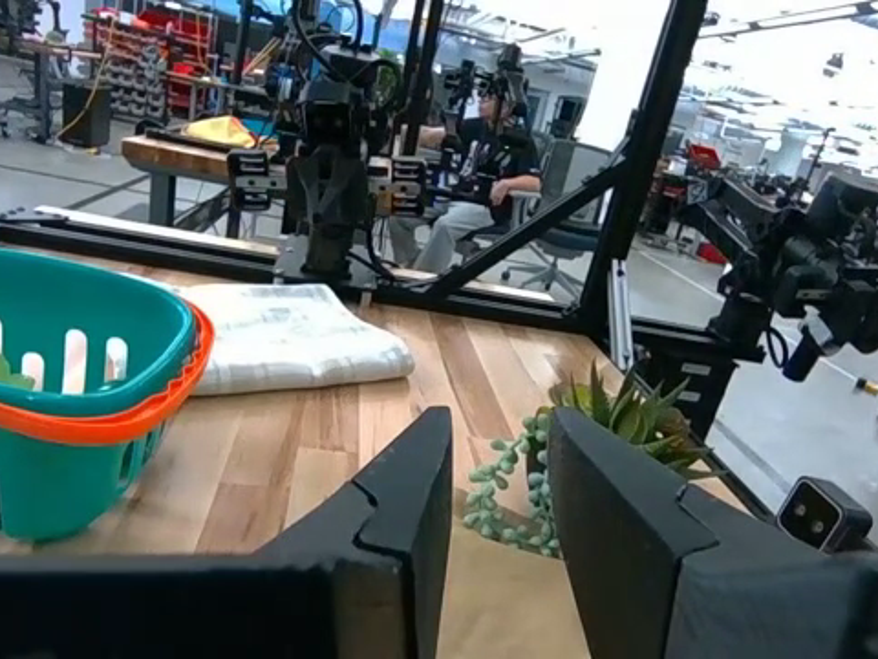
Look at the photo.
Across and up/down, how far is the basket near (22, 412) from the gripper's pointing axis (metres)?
0.188 left, then 0.056 down
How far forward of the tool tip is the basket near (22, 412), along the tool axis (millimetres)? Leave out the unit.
117
